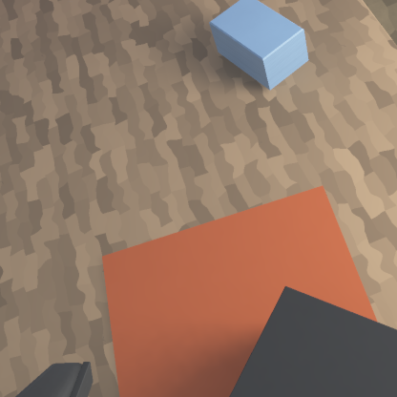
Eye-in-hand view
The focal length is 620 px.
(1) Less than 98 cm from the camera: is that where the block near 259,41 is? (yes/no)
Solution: Yes.
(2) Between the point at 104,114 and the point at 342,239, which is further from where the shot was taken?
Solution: The point at 104,114.
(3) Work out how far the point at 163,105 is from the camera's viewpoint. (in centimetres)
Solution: 65.2 cm.
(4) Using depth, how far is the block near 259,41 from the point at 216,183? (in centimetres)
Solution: 14.9 cm.
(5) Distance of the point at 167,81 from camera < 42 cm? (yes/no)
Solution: No.
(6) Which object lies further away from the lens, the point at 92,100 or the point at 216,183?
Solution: The point at 92,100.
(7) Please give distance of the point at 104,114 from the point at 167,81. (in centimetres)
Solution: 7.6 cm.
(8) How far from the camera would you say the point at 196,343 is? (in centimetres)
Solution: 49.7 cm.
